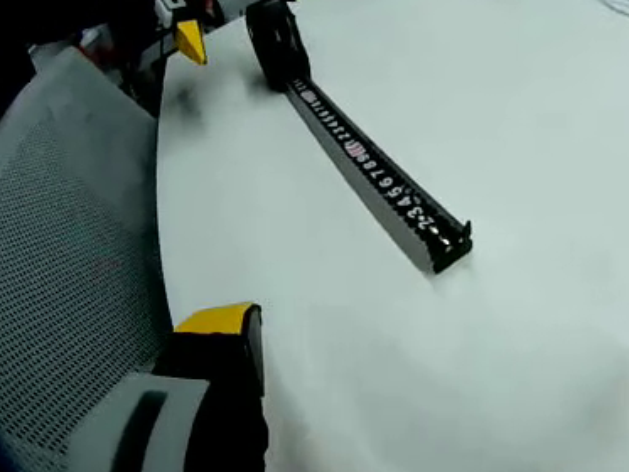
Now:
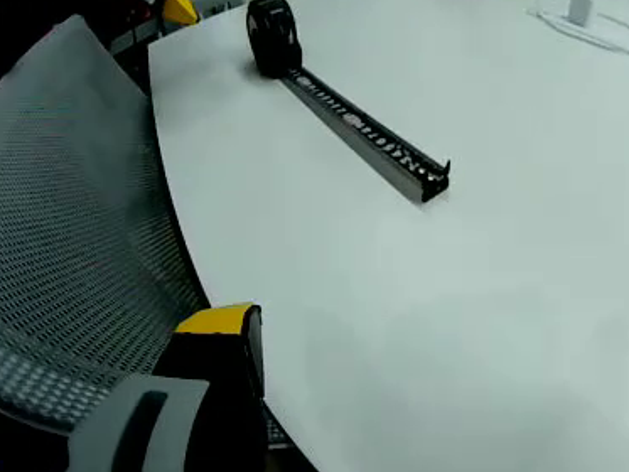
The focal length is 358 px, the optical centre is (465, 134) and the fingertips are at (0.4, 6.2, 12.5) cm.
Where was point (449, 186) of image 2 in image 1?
[470, 250]
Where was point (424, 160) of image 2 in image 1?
[438, 214]
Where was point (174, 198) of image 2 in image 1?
[160, 232]
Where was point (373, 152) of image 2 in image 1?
[376, 197]
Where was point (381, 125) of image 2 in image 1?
[389, 159]
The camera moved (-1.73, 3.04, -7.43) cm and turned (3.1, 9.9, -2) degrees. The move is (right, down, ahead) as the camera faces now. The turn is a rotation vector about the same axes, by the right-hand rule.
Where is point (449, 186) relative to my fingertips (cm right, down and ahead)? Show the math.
Match in image 1: (470, 250)
Lens distortion: small
With the camera's turn undone = (470, 250) rotated by (-3.1, -9.9, 2) degrees = (403, 273)
Disparity in y = 273 - 186 = 87 px
Pixels from centre = 273 - 134 = 139 px
Depth = (focal length * move down - pixels from centre * move ahead) / disparity = (358 * 3.04 - 139 * (-7.43)) / 87 = (1088.32 - (-1032.77)) / 87 = 2121.09 / 87 = 24.4 cm
Right of the camera = (x - centre x) * depth / focal length = (449 - 465) * 24.4 / 358 = -1.1 cm
Down from the camera = (y - centre y) * depth / focal length = (186 - 134) * 24.4 / 358 = 3.5 cm
Offset = (right, down, depth) - fingertips = (-1.1, 3.5, 24.4) - (0.4, 6.2, 12.5) = (-1.5, -2.7, 11.9) cm
Would the fingertips close on that exact spot? no
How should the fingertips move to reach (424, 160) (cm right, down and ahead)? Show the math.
Match in image 1: (438, 214)
Lens distortion: small
With the camera's turn undone = (438, 214) rotated by (-3.1, -9.9, 2) degrees = (370, 235)
Disparity in y = 235 - 160 = 75 px
Pixels from centre = 235 - 134 = 101 px
Depth = (focal length * move down - pixels from centre * move ahead) / disparity = (358 * 3.04 - 101 * (-7.43)) / 75 = (1088.32 - (-750.43)) / 75 = 1838.75 / 75 = 24.5 cm
Right of the camera = (x - centre x) * depth / focal length = (424 - 465) * 24.5 / 358 = -2.8 cm
Down from the camera = (y - centre y) * depth / focal length = (160 - 134) * 24.5 / 358 = 1.8 cm
Offset = (right, down, depth) - fingertips = (-2.8, 1.8, 24.5) - (0.4, 6.2, 12.5) = (-3.2, -4.4, 12.0) cm
Would the fingertips close on that exact spot? no
